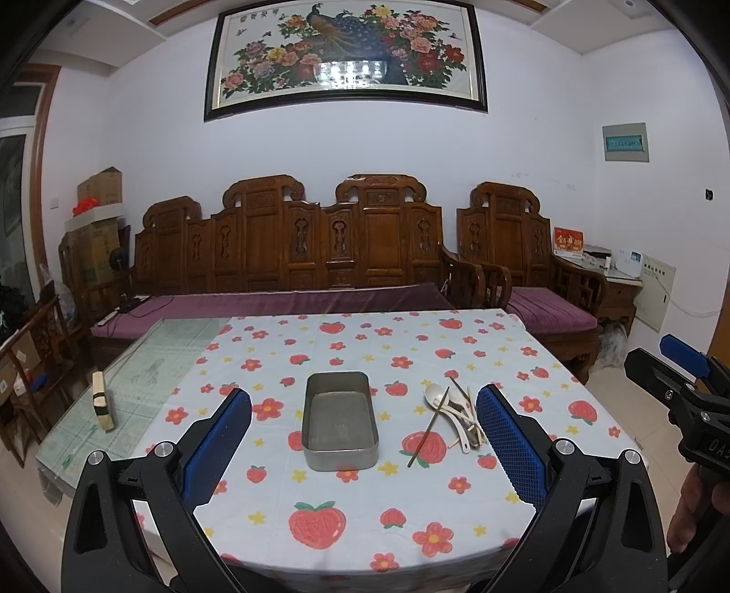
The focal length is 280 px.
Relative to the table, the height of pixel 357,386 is 0.8 inches.
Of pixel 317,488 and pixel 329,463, pixel 329,463 is higher.
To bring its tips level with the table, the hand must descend 12.2 inches.
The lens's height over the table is 15.5 inches.
